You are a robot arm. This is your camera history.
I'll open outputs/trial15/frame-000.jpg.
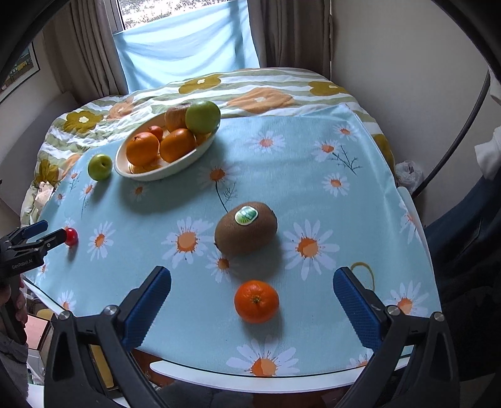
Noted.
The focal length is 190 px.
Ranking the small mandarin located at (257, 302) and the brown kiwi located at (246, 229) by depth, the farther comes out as the brown kiwi.
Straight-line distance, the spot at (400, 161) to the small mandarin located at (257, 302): 89.6 cm.
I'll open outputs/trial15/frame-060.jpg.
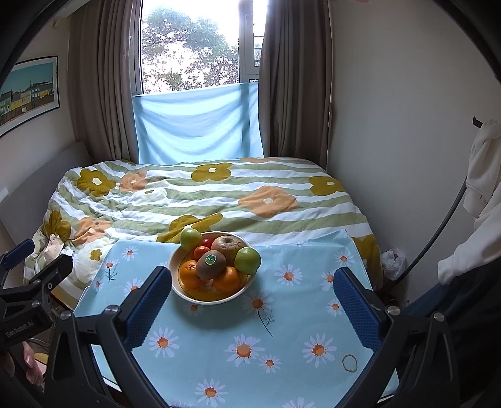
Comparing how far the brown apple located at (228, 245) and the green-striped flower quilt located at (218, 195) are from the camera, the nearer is the brown apple.
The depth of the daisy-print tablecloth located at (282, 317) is 33.3 cm.
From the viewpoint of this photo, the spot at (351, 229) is 74.0 cm away.
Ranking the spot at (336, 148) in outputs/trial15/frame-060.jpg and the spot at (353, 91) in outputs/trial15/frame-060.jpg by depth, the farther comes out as the spot at (336, 148) in outputs/trial15/frame-060.jpg.
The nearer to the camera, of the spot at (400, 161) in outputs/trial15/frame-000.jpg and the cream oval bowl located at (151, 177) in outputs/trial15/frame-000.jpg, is the cream oval bowl located at (151, 177) in outputs/trial15/frame-000.jpg.
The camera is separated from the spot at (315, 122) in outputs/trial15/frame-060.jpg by 135.7 cm.
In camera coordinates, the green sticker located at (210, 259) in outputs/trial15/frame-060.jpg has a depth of 35.2 cm.
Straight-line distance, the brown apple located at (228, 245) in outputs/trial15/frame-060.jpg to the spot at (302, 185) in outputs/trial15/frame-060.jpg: 80.5 cm.
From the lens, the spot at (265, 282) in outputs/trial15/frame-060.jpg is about 40.1 cm away.
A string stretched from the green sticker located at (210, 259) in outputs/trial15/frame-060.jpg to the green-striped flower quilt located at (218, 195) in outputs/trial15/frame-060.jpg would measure 69.8 cm.
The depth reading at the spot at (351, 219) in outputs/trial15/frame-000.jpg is 20.8 cm.
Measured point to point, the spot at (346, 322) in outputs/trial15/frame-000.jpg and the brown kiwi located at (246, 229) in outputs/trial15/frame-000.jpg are 13.5 cm apart.
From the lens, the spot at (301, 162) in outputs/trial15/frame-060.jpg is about 137.3 cm away.
